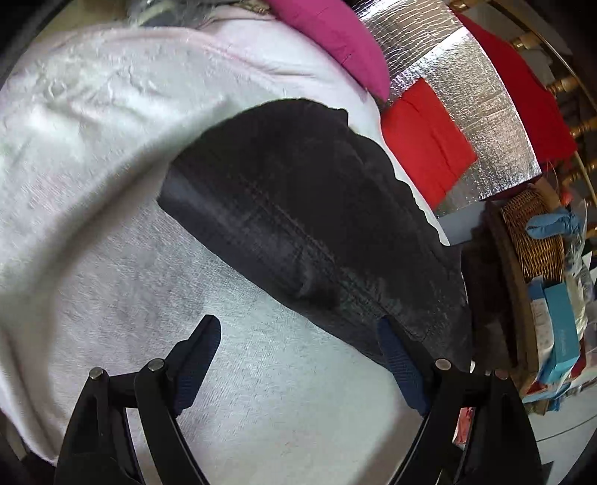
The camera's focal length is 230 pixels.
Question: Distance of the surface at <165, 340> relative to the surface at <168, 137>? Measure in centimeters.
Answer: about 14 cm

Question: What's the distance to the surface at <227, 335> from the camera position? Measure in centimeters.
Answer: about 13 cm

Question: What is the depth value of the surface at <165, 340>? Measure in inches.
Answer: about 4 in

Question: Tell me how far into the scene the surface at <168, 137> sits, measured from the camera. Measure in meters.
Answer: about 0.13 m

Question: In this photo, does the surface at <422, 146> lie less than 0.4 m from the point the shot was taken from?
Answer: no

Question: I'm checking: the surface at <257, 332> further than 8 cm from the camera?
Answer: yes

